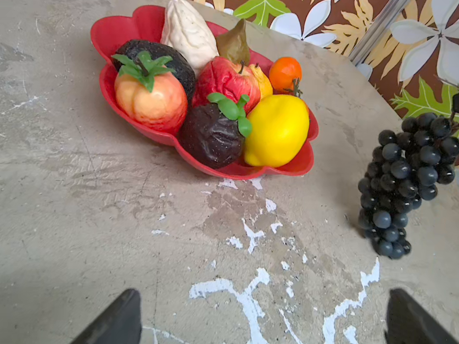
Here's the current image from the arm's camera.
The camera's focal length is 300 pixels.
To aim at the red scalloped fruit bowl at x=113, y=30, where should the TCP go, across and up or down? (in cm) Tell me briefly.
14.4 cm left and 4.7 cm up.
Tell me how far into the scene the red scalloped fruit bowl at x=113, y=30 sits, measured from the camera. (in cm) Tell me briefly.
Depth: 29.1 cm.
